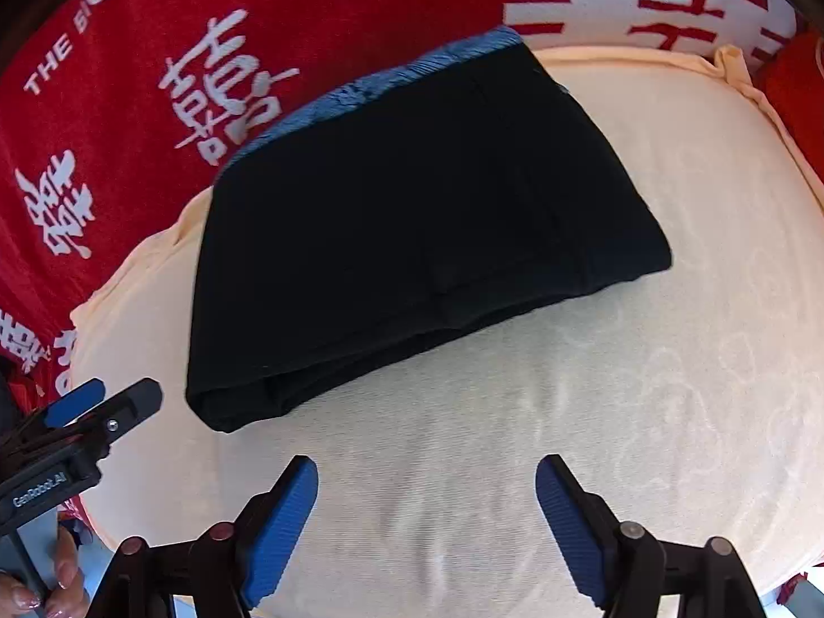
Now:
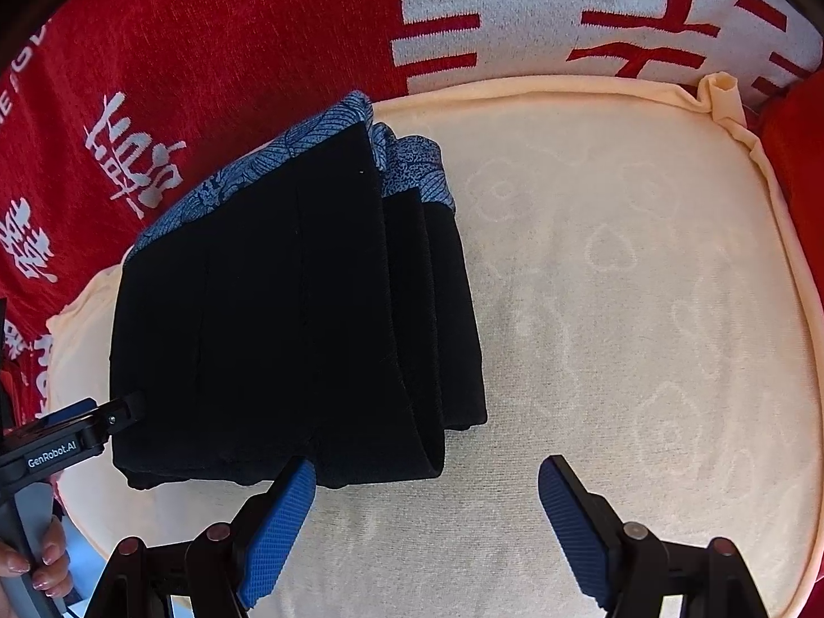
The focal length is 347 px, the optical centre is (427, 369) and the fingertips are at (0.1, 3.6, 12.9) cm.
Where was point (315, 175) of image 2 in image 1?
[491, 72]
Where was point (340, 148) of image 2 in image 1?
[510, 57]
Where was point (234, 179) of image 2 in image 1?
[386, 80]
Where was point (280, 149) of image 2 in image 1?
[442, 56]
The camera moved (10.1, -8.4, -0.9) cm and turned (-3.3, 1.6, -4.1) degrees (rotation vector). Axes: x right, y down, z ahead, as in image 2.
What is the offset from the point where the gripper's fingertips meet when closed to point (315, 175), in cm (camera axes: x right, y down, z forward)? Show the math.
Same point in image 1: (491, 72)
Lens distortion: too large to triangulate
Depth by eye ≈ 14.4 cm
Right of the camera ≈ -5.4 cm
Down from the camera ≈ -9.5 cm
From the fingertips = (right, down, depth) - fingertips = (-5.4, -9.5, 14.4) - (0.1, 3.6, 12.9) = (-5.5, -13.1, 1.5) cm
Is that point where the fingertips would close? no
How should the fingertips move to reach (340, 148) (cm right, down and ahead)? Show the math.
Same point in image 1: (510, 57)
Lens distortion: too large to triangulate
Depth by eye ≈ 13.8 cm
Right of the camera ≈ -4.2 cm
Down from the camera ≈ -10.6 cm
From the fingertips = (right, down, depth) - fingertips = (-4.2, -10.6, 13.8) - (0.1, 3.6, 12.9) = (-4.3, -14.2, 0.9) cm
Is that point where the fingertips would close? no
